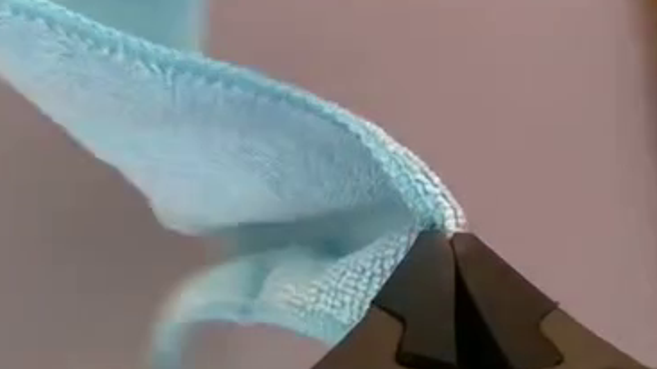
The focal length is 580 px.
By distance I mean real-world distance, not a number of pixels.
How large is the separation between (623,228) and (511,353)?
1.476 ft

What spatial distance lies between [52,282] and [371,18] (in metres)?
0.298

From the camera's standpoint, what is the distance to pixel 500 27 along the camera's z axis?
0.485 meters

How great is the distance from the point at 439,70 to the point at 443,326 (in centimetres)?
41.8

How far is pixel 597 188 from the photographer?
1.505ft

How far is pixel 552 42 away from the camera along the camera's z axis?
48.9 centimetres

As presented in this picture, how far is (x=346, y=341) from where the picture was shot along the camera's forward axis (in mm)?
65

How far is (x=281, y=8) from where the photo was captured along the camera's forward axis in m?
0.456

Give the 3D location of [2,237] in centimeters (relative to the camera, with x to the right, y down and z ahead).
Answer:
(-20.7, 3.3, 39.2)

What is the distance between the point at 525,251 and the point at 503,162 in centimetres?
7.2

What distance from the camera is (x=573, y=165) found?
460 millimetres

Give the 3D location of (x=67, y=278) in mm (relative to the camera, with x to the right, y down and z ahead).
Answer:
(-166, 60, 390)

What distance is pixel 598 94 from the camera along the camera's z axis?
0.482 metres

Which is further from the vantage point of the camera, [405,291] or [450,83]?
[450,83]

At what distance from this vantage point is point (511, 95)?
0.468m

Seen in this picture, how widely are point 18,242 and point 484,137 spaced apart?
13.23 inches

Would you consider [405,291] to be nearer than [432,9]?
Yes

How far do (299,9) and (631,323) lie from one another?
35.8cm

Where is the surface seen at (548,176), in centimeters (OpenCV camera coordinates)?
(17.8, -0.7, 45.4)

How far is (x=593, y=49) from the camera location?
1.620ft
